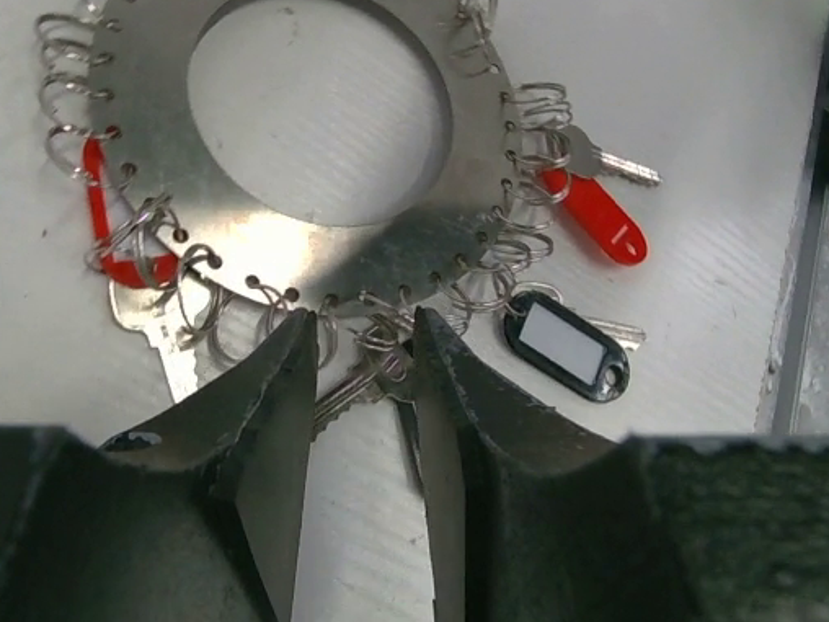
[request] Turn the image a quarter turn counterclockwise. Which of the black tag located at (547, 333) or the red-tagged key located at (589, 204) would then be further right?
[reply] the black tag
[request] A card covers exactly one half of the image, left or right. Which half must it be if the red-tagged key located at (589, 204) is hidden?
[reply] right
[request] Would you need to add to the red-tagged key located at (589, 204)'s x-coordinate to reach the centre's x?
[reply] no
